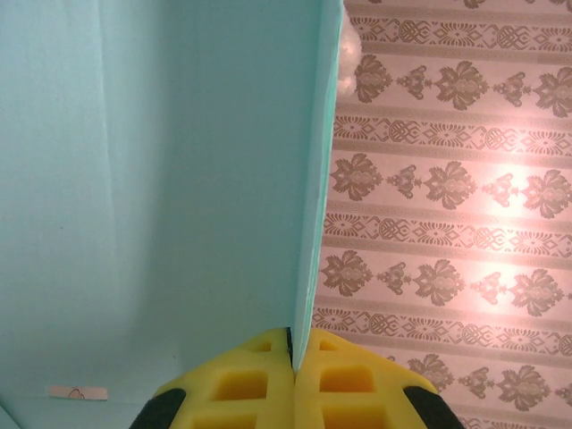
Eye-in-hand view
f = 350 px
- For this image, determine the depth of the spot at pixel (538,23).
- 0.481 meters
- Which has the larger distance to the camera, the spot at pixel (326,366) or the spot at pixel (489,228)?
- the spot at pixel (489,228)
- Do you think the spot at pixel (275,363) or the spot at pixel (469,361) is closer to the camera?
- the spot at pixel (275,363)
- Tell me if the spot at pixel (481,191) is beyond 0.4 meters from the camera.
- yes
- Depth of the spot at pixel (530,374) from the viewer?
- 0.502 meters
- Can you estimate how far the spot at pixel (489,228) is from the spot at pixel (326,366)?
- 0.511 meters
